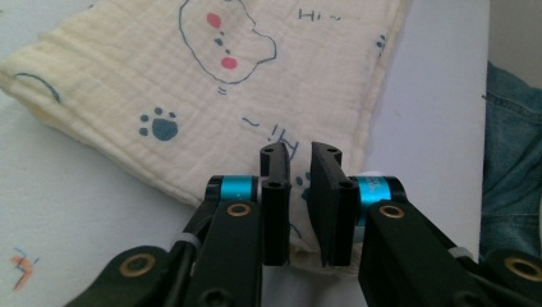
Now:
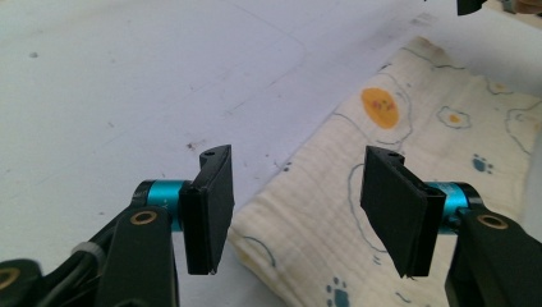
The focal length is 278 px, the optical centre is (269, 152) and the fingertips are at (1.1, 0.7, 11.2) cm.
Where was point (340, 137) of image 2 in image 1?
out of view
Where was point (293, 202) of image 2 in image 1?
[93, 35]
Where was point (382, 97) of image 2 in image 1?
out of view
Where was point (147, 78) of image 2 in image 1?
out of view
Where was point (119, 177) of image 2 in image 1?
out of view
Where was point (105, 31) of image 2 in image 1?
out of view
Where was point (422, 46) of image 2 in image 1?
out of view
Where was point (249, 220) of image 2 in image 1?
[21, 56]
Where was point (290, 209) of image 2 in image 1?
[90, 42]
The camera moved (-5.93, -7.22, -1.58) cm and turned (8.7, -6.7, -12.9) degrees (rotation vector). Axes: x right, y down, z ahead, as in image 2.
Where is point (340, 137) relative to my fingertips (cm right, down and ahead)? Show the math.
Same point in image 1: out of view, so can't triangulate
Estimated depth ≈ 19.0 cm
Right of the camera = (x − centre x) × depth / focal length = (340 − 269) × 19.0 / 278 = 4.9 cm
Down from the camera = (y − centre y) × depth / focal length = (137 − 152) × 19.0 / 278 = -1.0 cm
Offset = (right, down, depth) − fingertips = (4.9, -1.0, 19.0) − (1.1, 0.7, 11.2) = (3.8, -1.7, 7.8) cm
Between the fingers? no
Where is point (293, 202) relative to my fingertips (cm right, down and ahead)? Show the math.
Same point in image 1: (93, 35)
Lens distortion: small
Without the rotation = (93, 35) rotated by (-8.7, 6.7, 12.9) degrees = (166, 59)
Disparity in y = 59 − 202 = -143 px
Pixels from centre = 59 − 152 = -93 px
Depth = (focal length × move down − pixels from centre × move ahead) / disparity = (278 × (-7.22) − (-93) × (-1.58)) / (-143) = (-2007.16 − 146.94) / (-143) = -2154.1 / (-143) = 15.1 cm
Right of the camera = (x − centre x) × depth / focal length = (293 − 269) × 15.1 / 278 = 1.3 cm
Down from the camera = (y − centre y) × depth / focal length = (202 − 152) × 15.1 / 278 = 2.7 cm
Offset = (right, down, depth) − fingertips = (1.3, 2.7, 15.1) − (1.1, 0.7, 11.2) = (0.2, 2.0, 3.9) cm
Between the fingers? no
